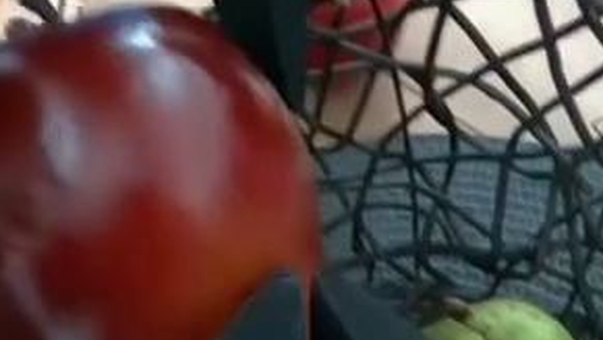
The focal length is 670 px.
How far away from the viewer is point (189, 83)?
108 mm

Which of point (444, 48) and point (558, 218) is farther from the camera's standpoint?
point (444, 48)

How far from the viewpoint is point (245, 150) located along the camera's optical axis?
0.362ft

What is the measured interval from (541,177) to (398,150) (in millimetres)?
60

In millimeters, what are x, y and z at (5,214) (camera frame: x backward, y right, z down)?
(-97, -44, 7)

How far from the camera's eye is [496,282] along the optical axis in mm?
235

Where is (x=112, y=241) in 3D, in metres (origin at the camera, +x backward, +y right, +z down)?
(-0.098, -0.028, 0.011)

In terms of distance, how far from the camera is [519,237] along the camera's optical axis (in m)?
0.248

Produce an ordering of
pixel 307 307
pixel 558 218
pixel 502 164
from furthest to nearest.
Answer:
pixel 502 164
pixel 558 218
pixel 307 307

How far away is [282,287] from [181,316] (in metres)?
0.016

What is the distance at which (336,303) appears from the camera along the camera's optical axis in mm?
92

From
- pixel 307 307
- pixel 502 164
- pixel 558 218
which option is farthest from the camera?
pixel 502 164

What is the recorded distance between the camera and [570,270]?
0.735 feet

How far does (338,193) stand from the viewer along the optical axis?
0.271 m

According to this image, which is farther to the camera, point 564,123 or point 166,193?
point 564,123

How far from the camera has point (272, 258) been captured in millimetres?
109

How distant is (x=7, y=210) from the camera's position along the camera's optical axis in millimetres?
97

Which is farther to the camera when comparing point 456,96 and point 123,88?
point 456,96

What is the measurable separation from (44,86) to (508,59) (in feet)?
0.752

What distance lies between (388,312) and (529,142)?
20.4 centimetres

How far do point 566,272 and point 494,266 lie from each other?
0.023 m

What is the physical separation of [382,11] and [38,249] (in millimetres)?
204

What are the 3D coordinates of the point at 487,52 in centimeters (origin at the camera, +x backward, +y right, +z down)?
(-28.6, 7.6, -4.8)
